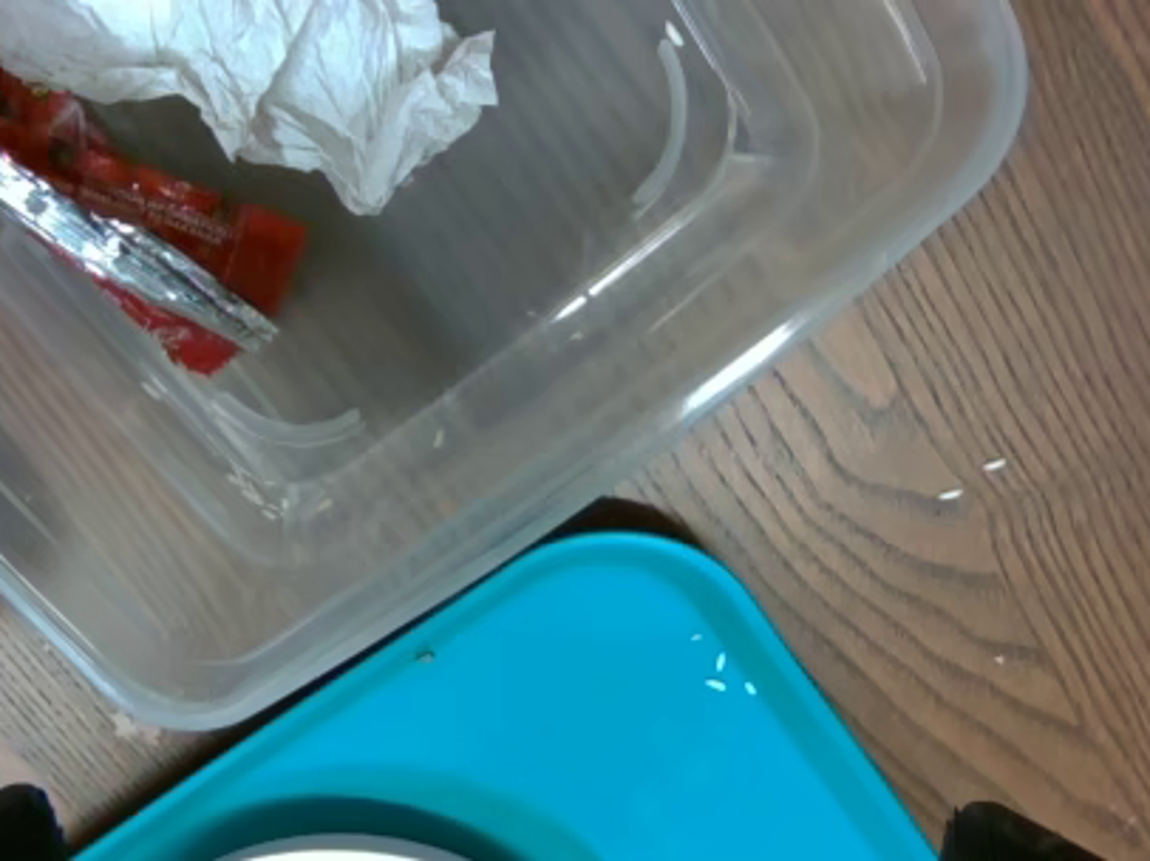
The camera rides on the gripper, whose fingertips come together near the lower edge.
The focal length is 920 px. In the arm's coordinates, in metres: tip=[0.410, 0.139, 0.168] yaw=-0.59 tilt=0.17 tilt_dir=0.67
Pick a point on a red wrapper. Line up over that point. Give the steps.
Red wrapper: pixel (89, 174)
Where the gripper would land: (473, 453)
Gap right in the image ≈ -0.087 m
Gap up in the image ≈ 0.072 m
Image right, in the arm's axes = (cos(yaw), sin(yaw)) = (cos(-0.59), sin(-0.59)) = (0.831, -0.556)
Image up, in the arm's axes = (-sin(yaw), cos(yaw)) = (0.556, 0.831)
Move = gap right × image right + gap up × image up = -0.087 × (0.831, -0.556) + 0.072 × (0.556, 0.831) = (-0.032, 0.108) m
New position = tip + move = (0.410, 0.139) + (-0.032, 0.108) = (0.378, 0.247) m
Length of the move = √((-0.032)² + 0.108²) = 0.113 m
Already lined up (within 0.02 m)? 0.113 ≥ 0.02, so no
